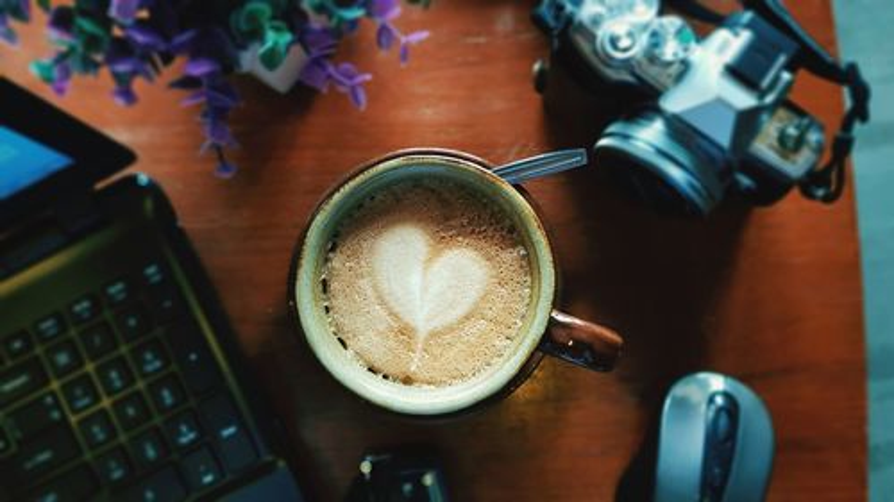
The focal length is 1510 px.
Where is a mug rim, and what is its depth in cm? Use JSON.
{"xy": [362, 374], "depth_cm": 62.9}
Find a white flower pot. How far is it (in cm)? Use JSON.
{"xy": [279, 74], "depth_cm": 68.2}
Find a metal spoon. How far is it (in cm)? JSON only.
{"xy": [542, 165], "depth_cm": 66.4}
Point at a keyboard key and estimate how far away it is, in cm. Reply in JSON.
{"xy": [227, 433], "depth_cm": 66.8}
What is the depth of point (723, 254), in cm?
69.5
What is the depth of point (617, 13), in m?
0.66
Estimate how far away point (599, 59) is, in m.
0.67
